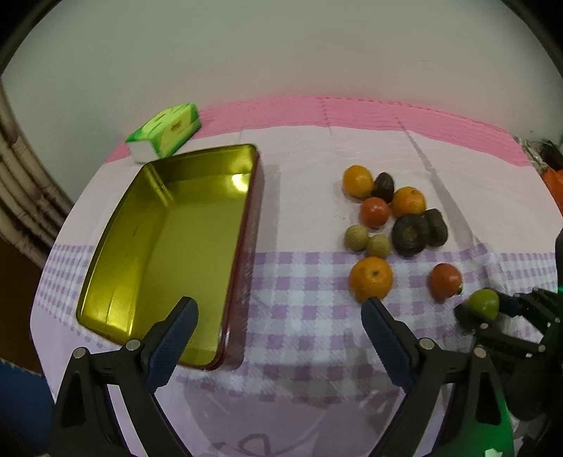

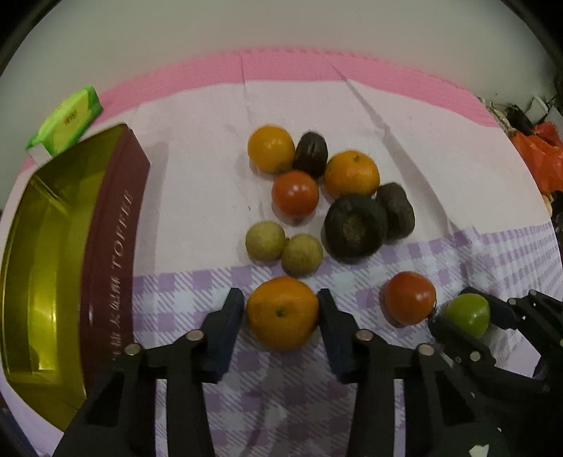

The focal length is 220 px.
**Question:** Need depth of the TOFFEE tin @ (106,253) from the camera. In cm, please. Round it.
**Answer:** 10

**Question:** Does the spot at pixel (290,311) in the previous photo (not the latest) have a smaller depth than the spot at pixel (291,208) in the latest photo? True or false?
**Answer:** False

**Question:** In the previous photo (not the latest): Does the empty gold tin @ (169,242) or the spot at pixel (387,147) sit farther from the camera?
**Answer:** spot at pixel (387,147)

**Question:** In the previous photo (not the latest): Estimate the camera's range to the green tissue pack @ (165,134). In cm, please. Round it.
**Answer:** 32

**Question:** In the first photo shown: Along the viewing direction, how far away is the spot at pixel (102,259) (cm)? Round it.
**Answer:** 19

